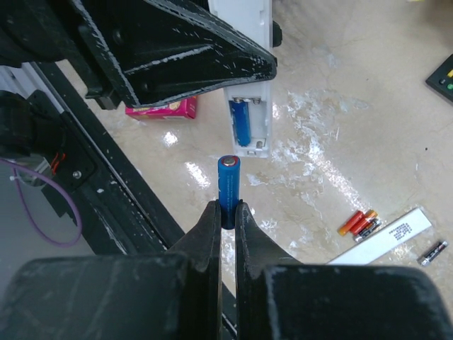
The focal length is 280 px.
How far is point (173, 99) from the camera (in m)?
0.159
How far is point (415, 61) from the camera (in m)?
0.384
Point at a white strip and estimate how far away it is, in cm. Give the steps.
Pixel: (414, 222)
Opposite edges: (374, 235), (385, 253)
Apparent size = sqrt((385 - 374)^2 + (253 - 235)^2) = 21 px
Physical size ≈ 2.8 cm
Depth = focal length * physical size / apparent size = 280 * 2.8 / 21 = 37.3 cm
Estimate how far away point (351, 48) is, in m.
0.403
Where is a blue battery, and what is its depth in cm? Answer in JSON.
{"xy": [228, 164], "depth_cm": 12.4}
